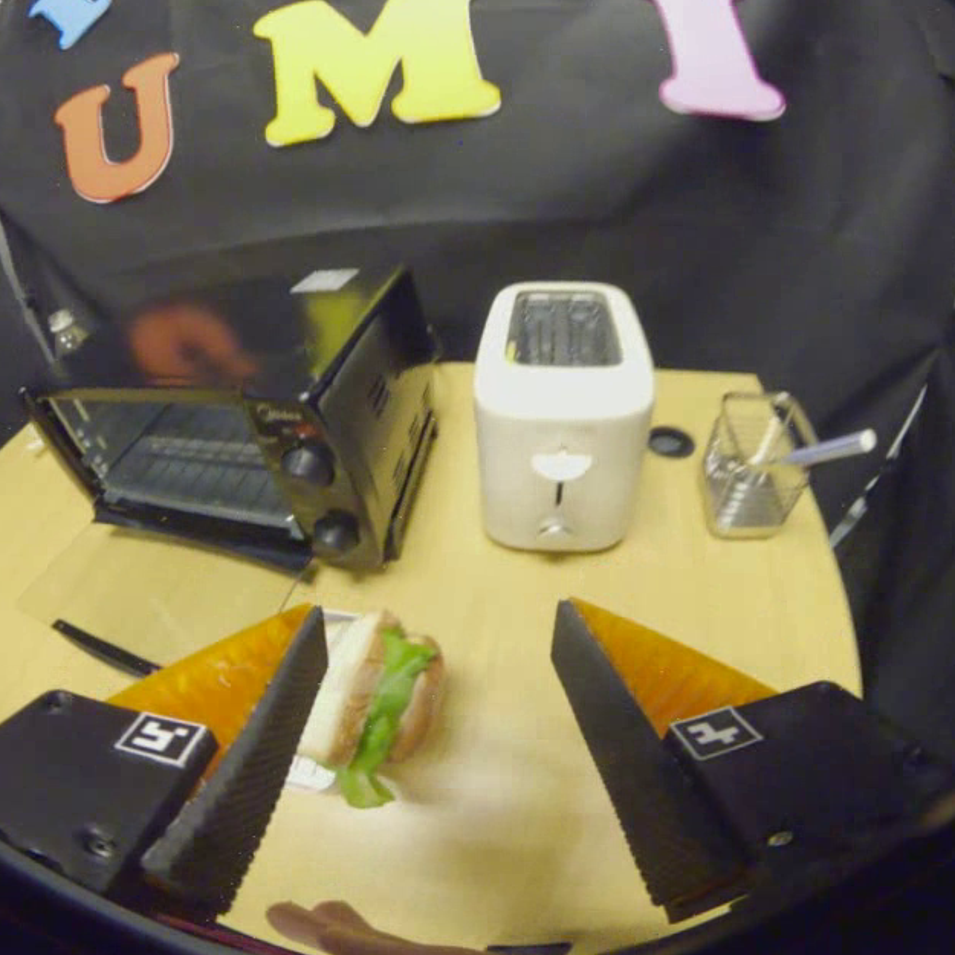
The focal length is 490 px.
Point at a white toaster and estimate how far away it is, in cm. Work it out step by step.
Location: (553, 495)
Opposite edges: (477, 416), (650, 416)
Size in the image = 650 - 477 = 173 px
Actual size ≈ 11.1 cm
Depth = focal length · actual size / size in the image = 490 · 11.1 / 173 = 31.4 cm
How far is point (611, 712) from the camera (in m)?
0.09
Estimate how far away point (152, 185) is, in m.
0.68
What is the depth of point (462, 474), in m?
0.47
